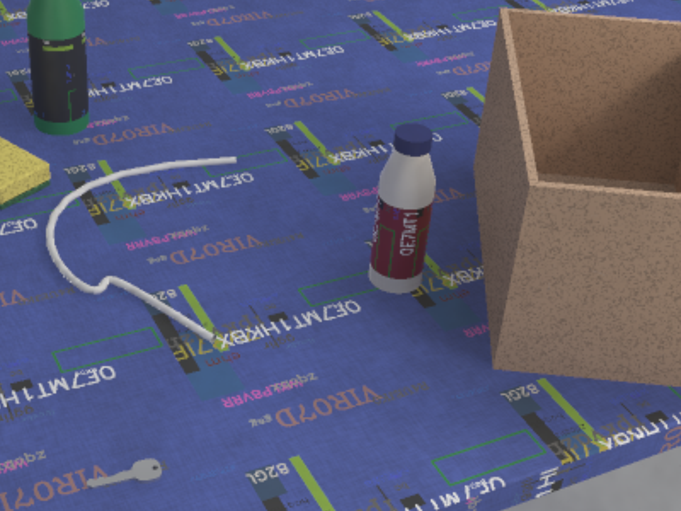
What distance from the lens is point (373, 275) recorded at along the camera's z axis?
100.2 cm

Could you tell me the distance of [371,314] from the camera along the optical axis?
974mm

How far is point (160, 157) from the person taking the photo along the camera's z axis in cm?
114.4

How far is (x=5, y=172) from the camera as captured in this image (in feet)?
3.46

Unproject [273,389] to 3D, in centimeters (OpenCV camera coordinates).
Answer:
(-5.1, 10.0, 89.2)

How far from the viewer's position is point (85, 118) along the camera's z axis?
1.17 meters

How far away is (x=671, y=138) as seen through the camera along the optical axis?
1140 millimetres

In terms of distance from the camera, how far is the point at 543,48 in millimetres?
1090

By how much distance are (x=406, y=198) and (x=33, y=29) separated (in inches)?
16.28

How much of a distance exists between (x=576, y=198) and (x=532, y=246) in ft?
0.16

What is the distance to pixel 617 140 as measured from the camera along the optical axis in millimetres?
1144

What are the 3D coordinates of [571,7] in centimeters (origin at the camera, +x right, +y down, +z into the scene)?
(29.1, -31.4, 150.6)

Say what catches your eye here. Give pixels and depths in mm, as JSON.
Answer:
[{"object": "key", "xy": [137, 474], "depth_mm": 807}, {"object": "bottle", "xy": [57, 50], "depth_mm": 1107}]
